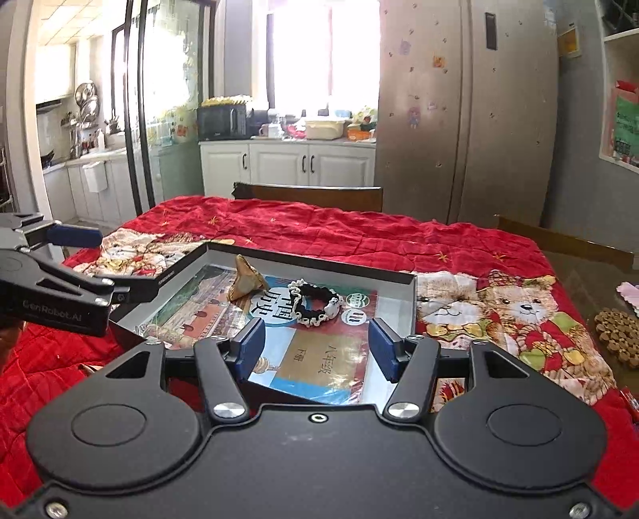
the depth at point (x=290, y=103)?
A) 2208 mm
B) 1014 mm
A)
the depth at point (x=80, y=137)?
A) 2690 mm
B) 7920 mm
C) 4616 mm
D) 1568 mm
A)
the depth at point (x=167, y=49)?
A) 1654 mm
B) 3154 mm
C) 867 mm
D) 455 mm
A)
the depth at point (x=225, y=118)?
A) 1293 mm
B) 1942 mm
B)
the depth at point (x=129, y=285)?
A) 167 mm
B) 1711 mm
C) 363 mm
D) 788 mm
A)
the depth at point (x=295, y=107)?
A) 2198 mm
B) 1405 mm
A)
